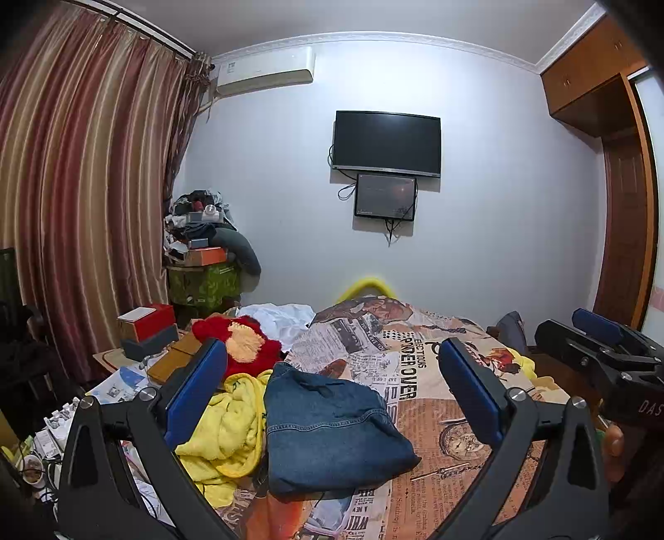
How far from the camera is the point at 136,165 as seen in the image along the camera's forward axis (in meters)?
1.277

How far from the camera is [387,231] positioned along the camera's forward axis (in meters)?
1.733

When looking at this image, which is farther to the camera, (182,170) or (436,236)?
(182,170)

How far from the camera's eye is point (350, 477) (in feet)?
0.961

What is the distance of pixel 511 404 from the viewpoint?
7.7 centimetres

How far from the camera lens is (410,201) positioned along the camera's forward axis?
159.1 cm

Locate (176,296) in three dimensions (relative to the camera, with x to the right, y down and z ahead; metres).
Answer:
(-1.131, 0.212, 1.588)

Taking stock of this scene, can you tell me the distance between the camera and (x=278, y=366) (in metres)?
0.547

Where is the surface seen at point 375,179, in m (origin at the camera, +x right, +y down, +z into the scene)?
(0.279, -0.581, 1.614)

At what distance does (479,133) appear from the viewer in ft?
4.800

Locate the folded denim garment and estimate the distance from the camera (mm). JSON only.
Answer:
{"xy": [332, 428], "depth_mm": 394}

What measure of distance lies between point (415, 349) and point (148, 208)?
183.5 cm

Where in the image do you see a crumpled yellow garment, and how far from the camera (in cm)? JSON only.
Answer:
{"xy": [232, 423], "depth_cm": 38.4}

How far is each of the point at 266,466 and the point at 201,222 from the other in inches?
64.06

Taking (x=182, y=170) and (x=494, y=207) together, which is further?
(x=182, y=170)

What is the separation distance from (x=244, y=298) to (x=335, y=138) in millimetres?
1445

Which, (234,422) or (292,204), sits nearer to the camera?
(234,422)

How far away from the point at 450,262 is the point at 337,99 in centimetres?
146.5

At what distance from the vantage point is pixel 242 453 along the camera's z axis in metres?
0.363

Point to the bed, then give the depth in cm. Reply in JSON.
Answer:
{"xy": [452, 432], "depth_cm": 39.9}

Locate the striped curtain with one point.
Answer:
[83,187]
